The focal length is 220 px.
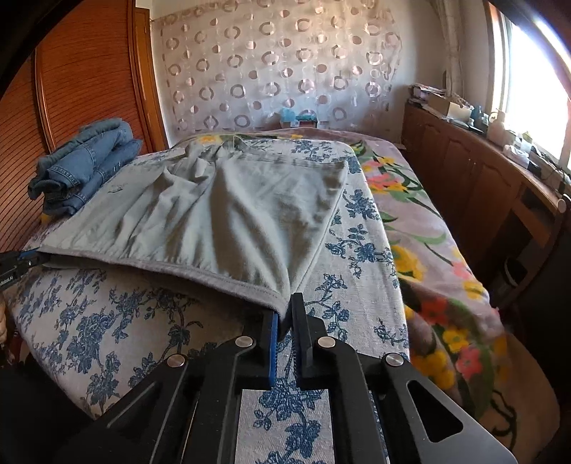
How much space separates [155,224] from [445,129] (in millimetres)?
1644

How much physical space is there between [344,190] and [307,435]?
0.259 m

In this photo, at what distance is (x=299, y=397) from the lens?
115 millimetres

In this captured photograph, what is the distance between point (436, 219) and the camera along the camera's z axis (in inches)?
24.51

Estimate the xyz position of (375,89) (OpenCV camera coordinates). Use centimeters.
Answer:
(80.5, -135.2, 145.1)

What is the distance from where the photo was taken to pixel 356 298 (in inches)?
6.32

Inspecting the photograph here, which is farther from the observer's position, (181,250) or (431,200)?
(431,200)

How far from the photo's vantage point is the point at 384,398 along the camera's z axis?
2.28 inches

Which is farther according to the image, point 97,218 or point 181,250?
point 97,218

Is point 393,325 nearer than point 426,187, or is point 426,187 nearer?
point 393,325

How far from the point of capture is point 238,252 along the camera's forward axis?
181 millimetres

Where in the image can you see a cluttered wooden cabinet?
(482,171)

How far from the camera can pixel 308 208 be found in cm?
23.9

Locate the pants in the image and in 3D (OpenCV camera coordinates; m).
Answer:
(232, 213), at (-0.051, -0.033, 0.223)

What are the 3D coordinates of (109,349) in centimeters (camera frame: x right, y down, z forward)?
(-14.7, 8.7, 13.1)

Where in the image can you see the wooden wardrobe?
(71,89)

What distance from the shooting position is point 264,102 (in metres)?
1.717

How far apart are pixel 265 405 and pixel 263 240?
0.130 m

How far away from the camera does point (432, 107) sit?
1.157m

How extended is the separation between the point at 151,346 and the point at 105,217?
0.228m

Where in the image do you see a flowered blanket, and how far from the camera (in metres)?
(428, 231), 0.577 metres
